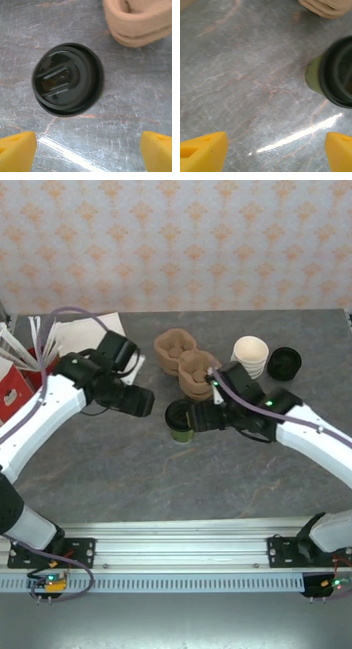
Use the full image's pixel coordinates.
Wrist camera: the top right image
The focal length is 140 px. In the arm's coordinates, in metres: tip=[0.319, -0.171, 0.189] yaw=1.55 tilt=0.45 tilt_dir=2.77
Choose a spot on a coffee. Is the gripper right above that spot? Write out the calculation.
Coffee: at (351, 71)
Going straight down, the gripper lands at: (262, 102)
Gap right in the picture ≈ 0.095 m
Gap up in the picture ≈ 0.047 m
Picture right, in the arm's axes = (cos(yaw), sin(yaw)) = (cos(1.55), sin(1.55)) = (0.021, 1.000)
Picture up, in the arm's axes = (-sin(yaw), cos(yaw)) = (-1.000, 0.021)
Move = gap right * picture right + gap up * picture up = 0.095 * (0.021, 1.000) + 0.047 * (-1.000, 0.021) = (-0.045, 0.096) m
Goal = tip + move = (0.319, -0.171) + (-0.045, 0.096) = (0.274, -0.075) m
Distance to move = sqrt((-0.045)^2 + 0.096^2) = 0.106 m
Lined up (within 0.02 m)? 0.106 >= 0.02, so no
